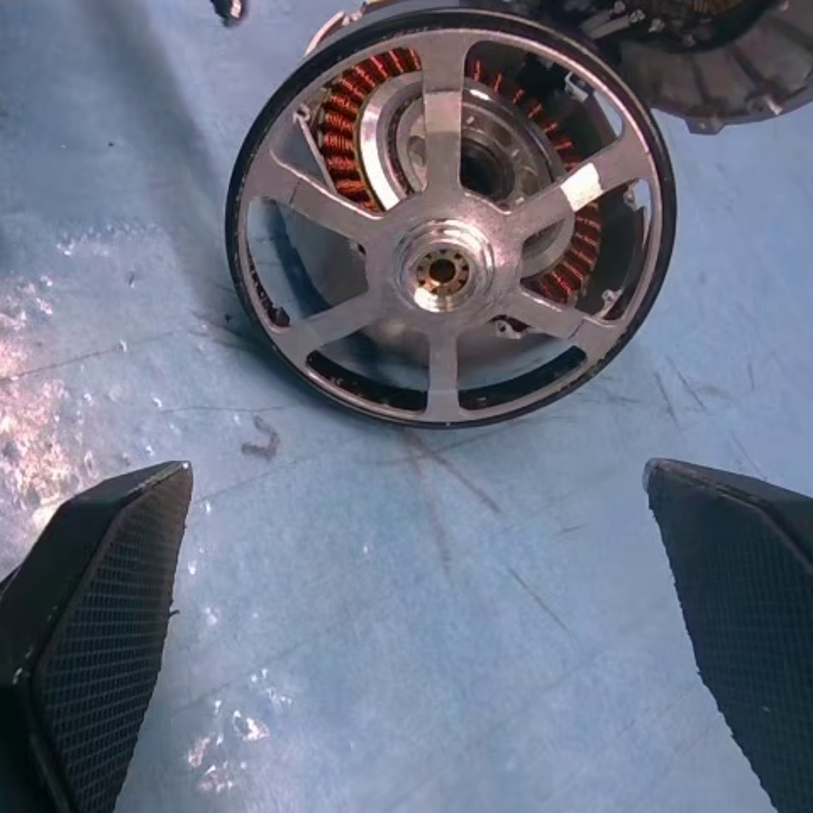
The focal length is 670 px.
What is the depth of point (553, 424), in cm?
18.6
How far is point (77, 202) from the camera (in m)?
0.153
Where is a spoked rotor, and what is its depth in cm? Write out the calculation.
Location: (449, 210)
Opposite edges: (309, 380), (594, 54)
Size in pixels = √((594 - 309)² + (380 - 54)²) = 433 px
True size ≈ 8.4 cm
Depth = focal length × true size / size in pixels = 670 × 8.4 / 433 = 13.0 cm
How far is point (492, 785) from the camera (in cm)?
14.9
